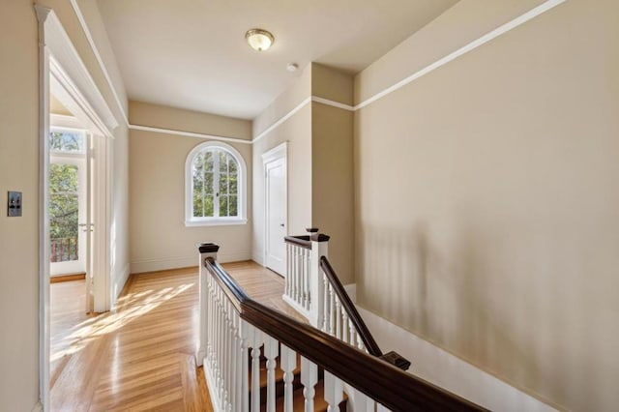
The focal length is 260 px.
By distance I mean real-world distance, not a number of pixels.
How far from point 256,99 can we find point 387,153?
2490 millimetres

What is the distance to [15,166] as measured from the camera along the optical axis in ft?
3.76

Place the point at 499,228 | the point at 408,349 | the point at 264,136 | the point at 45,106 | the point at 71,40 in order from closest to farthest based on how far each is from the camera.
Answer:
the point at 45,106, the point at 71,40, the point at 499,228, the point at 408,349, the point at 264,136

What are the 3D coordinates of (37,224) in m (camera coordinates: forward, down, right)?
(1.31, 0.10, -1.39)

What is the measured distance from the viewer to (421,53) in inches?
106

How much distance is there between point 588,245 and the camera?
5.50ft

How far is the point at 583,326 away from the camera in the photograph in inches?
66.6

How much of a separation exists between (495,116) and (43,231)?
124 inches

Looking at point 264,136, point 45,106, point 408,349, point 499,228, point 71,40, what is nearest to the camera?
point 45,106

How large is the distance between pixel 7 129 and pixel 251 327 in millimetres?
1335

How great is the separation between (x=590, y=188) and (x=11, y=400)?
3.29 m

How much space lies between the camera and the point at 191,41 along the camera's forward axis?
2.80 meters

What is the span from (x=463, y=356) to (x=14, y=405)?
2.98m

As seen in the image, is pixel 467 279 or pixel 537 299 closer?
pixel 537 299

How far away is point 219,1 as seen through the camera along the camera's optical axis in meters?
2.28

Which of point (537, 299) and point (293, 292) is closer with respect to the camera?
point (537, 299)

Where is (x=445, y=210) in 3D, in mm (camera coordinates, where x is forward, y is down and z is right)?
(2490, 42, 1320)

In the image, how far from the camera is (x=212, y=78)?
11.9 feet

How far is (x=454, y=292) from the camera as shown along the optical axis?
7.86 ft

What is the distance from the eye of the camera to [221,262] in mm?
5035

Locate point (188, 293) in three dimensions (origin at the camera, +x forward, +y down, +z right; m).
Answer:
(3.44, 1.17, -1.63)

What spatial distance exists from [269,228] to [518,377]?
3.57 m
